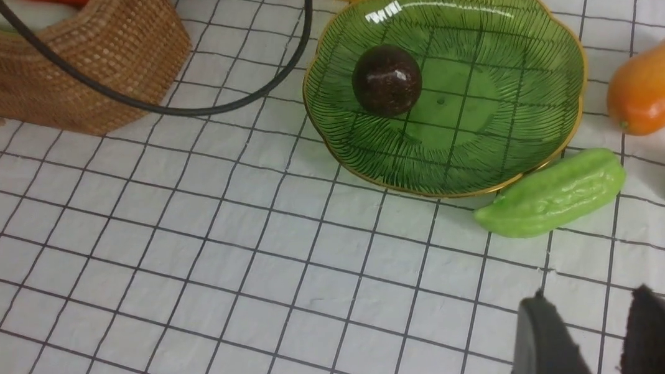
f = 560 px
Relative to the camera, the spot at column 232, row 170 sits at a depth of 53.7 cm.
For the spot at column 356, row 292 versus the spot at column 3, row 139, the deeper object is the spot at column 3, row 139.
Taking depth into account, the spot at column 232, row 170 and the spot at column 203, row 163 are 3.1 cm apart.
From the look of it, the spot at column 216, row 176 is 53.7 cm from the camera.
